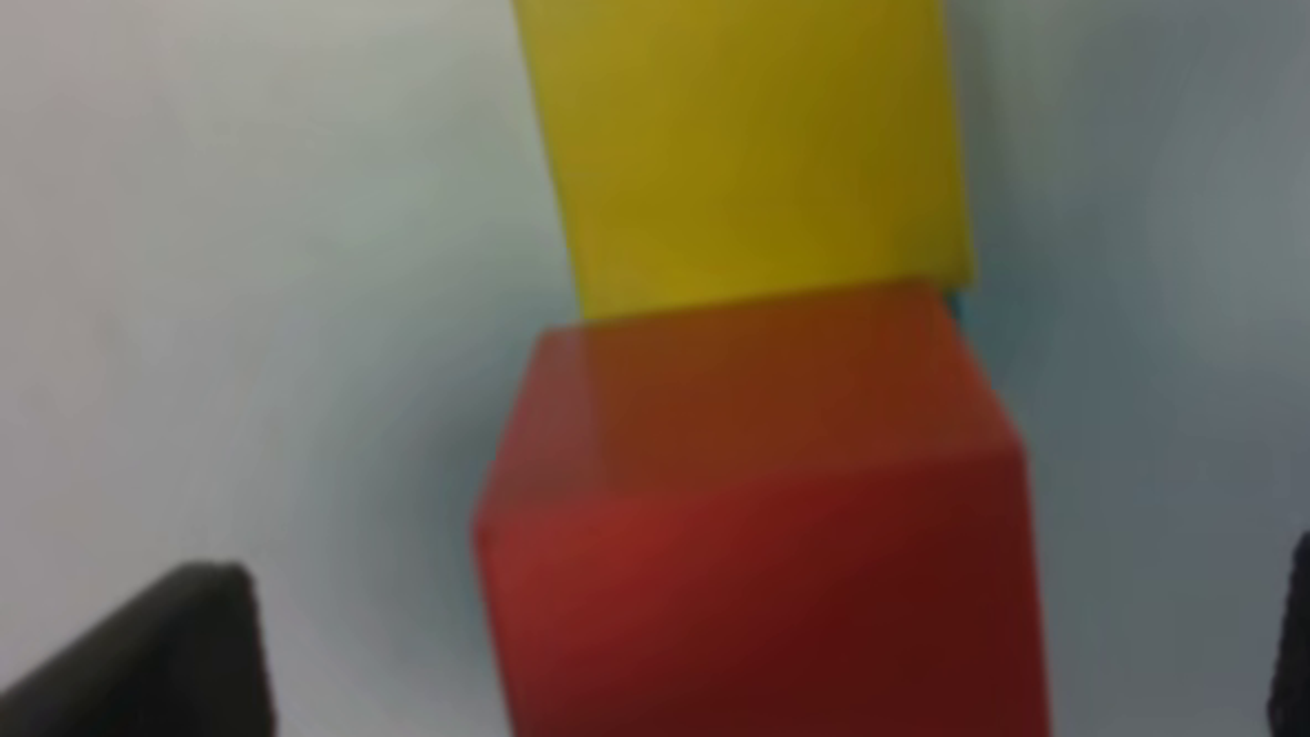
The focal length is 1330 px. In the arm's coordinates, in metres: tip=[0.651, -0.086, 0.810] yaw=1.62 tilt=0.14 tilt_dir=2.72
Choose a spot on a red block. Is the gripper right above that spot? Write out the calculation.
Red block: pixel (764, 549)
Going straight down, the gripper lands at: (755, 633)
Gap right in the picture: about 0.000 m
Gap up in the picture: about 0.016 m
Picture right, in the arm's axes = (cos(yaw), sin(yaw)) = (cos(1.62), sin(1.62)) = (-0.049, 0.999)
Picture up, in the arm's axes = (-sin(yaw), cos(yaw)) = (-0.999, -0.049)
Move = gap right * picture right + gap up * picture up = 0.000 * (-0.049, 0.999) + 0.016 * (-0.999, -0.049) = (-0.016, -0.001) m
Goal = tip + move = (0.651, -0.086) + (-0.016, -0.001) = (0.635, -0.087) m
Distance to move = sqrt((-0.016)^2 + (-0.001)^2) = 0.016 m
Lined up (within 0.02 m)? 0.016 < 0.02, so yes
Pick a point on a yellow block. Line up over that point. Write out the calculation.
Yellow block: pixel (742, 96)
Going straight down, the gripper lands at: (755, 633)
Gap right in the picture: about 0.001 m
Gap up in the picture: about 0.045 m
Picture right, in the arm's axes = (cos(yaw), sin(yaw)) = (cos(1.62), sin(1.62)) = (-0.049, 0.999)
Picture up, in the arm's axes = (-sin(yaw), cos(yaw)) = (-0.999, -0.049)
Move = gap right * picture right + gap up * picture up = 0.001 * (-0.049, 0.999) + 0.045 * (-0.999, -0.049) = (-0.045, -0.001) m
Goal = tip + move = (0.651, -0.086) + (-0.045, -0.001) = (0.606, -0.087) m
Distance to move = sqrt((-0.045)^2 + (-0.001)^2) = 0.045 m
Lined up before moving (within 0.02 m)? 0.045 >= 0.02, so no
